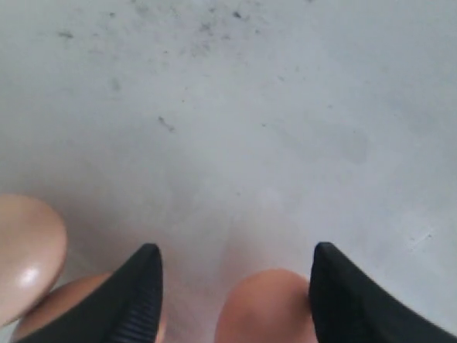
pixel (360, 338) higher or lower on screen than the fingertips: lower
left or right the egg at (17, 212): left
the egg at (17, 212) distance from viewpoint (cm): 12.3
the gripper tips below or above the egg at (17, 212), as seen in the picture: below
